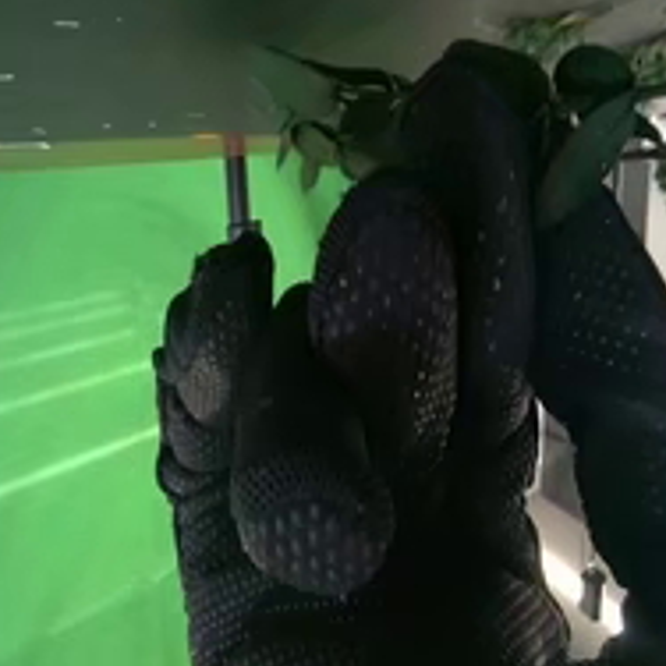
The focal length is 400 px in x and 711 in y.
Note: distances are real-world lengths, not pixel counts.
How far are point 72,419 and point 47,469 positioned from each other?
0.290 ft

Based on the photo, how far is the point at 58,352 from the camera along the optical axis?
1075 mm

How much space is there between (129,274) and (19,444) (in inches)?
13.63

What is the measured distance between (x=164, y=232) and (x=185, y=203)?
0.245ft

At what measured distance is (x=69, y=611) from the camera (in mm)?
1132

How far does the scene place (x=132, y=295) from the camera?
3.794 ft

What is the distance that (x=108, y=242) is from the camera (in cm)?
111.2

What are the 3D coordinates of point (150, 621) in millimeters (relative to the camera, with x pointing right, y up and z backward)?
(-558, -500, -1250)

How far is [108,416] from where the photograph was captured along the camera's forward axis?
114.8cm

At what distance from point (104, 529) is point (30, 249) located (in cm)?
45.9

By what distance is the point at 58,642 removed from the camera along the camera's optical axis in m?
1.125

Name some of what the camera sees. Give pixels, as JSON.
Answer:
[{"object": "leafy sprig", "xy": [582, 161]}]

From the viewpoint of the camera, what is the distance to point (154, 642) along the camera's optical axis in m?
1.261

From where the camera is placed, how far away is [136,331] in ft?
3.834

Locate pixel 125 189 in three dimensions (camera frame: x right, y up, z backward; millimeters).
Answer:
(-555, 216, -1122)
